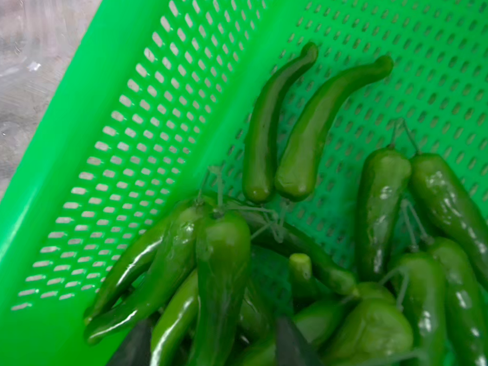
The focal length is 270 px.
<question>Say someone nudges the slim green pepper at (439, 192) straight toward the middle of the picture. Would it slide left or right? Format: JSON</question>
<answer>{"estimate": "left"}</answer>
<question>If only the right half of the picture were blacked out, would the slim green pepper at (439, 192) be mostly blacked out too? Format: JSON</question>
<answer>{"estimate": "yes"}</answer>
